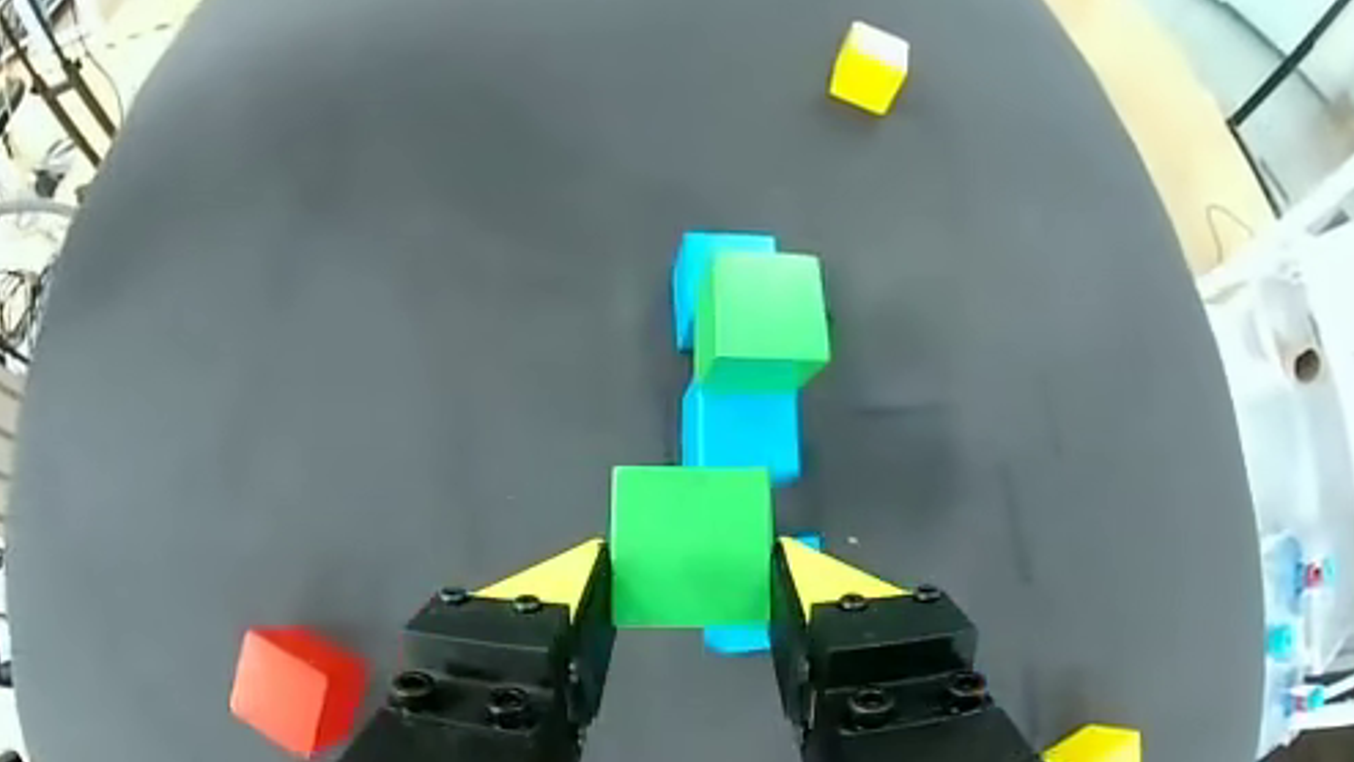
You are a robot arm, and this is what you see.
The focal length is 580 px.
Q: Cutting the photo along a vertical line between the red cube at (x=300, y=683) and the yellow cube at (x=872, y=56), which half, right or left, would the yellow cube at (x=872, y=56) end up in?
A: Right.
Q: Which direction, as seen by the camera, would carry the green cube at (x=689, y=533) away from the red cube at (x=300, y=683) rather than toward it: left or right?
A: Right.
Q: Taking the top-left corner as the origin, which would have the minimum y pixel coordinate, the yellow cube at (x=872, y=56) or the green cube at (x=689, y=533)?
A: The yellow cube.
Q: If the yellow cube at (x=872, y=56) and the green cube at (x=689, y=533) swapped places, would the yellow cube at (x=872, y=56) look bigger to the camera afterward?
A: Yes.
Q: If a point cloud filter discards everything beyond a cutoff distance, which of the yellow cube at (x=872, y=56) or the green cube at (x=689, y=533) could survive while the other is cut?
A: The green cube.
